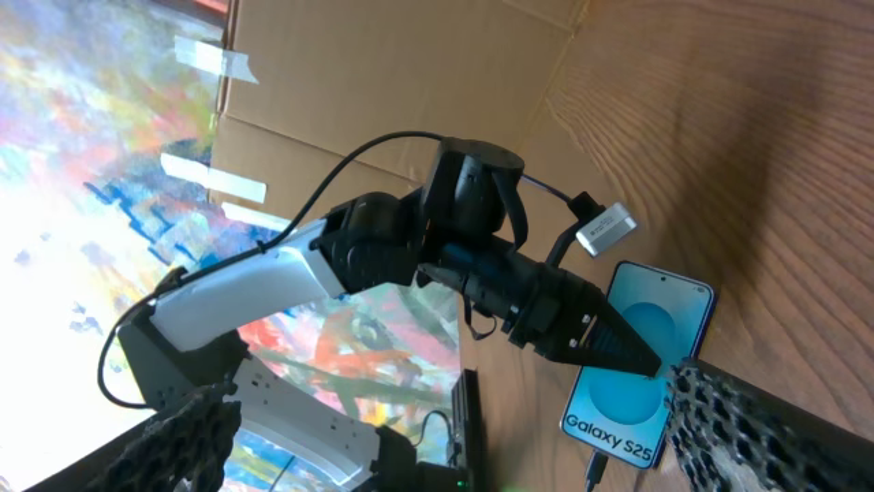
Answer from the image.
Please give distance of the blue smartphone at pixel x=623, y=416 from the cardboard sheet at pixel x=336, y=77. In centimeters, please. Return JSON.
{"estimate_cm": 74.6}
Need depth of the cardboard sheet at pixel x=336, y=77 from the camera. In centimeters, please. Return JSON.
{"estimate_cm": 83.6}
